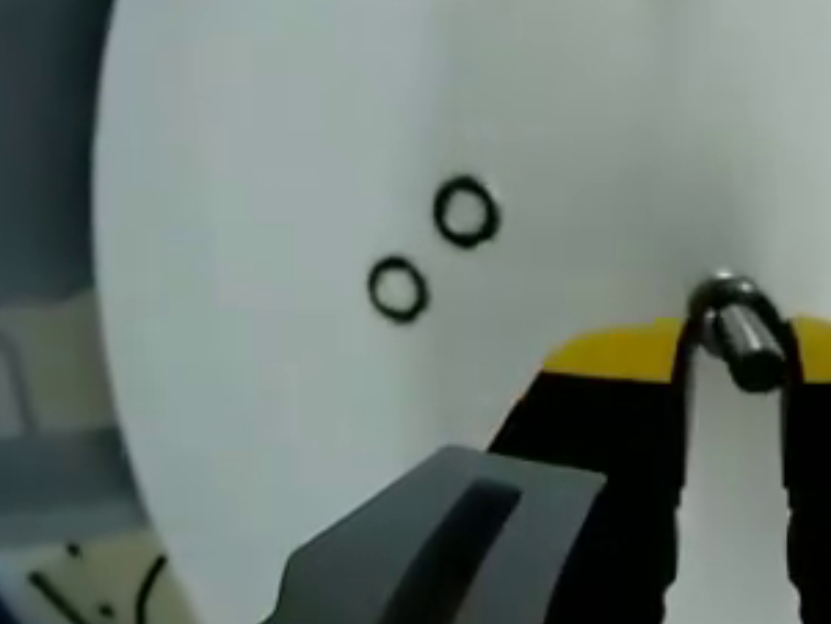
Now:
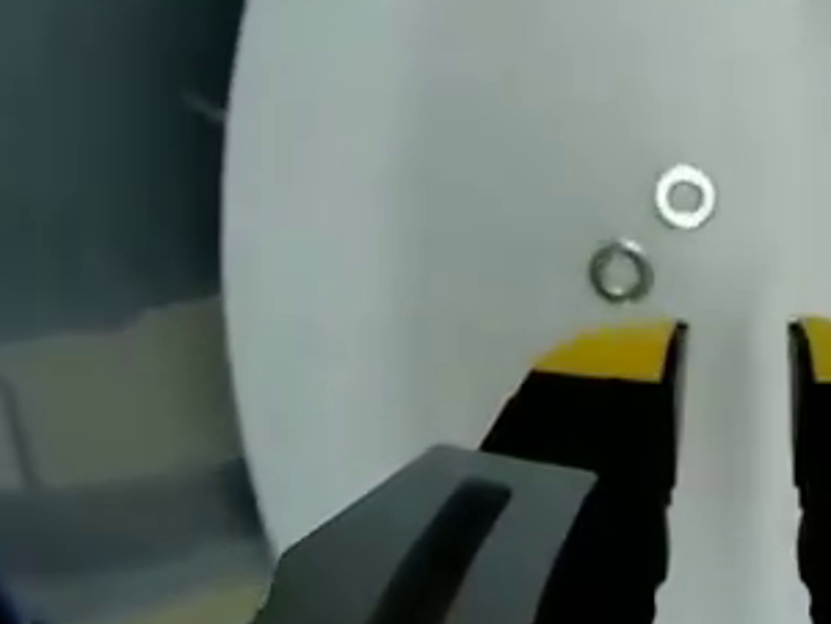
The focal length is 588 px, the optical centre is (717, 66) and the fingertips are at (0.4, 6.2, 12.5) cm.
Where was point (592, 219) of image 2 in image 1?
[376, 220]
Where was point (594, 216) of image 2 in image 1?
[378, 216]
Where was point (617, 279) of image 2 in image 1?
[395, 290]
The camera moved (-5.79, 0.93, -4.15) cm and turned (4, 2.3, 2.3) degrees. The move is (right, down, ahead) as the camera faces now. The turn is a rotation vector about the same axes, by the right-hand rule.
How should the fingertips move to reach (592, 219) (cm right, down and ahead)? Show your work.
In image 1: (376, 220)
Lens distortion: too large to triangulate
Depth ≈ 17.0 cm
Right of the camera ≈ -3.8 cm
Down from the camera ≈ 4.6 cm
From the fingertips = (right, down, depth) - fingertips = (-3.8, 4.6, 17.0) - (0.4, 6.2, 12.5) = (-4.2, -1.6, 4.5) cm
Would the fingertips close on that exact spot? no
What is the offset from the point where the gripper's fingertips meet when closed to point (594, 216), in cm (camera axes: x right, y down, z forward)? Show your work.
In image 1: (378, 216)
Lens distortion: too large to triangulate
Depth ≈ 17.1 cm
Right of the camera ≈ -3.7 cm
Down from the camera ≈ 4.6 cm
From the fingertips = (right, down, depth) - fingertips = (-3.7, 4.6, 17.1) - (0.4, 6.2, 12.5) = (-4.1, -1.6, 4.6) cm
Would the fingertips close on that exact spot? no
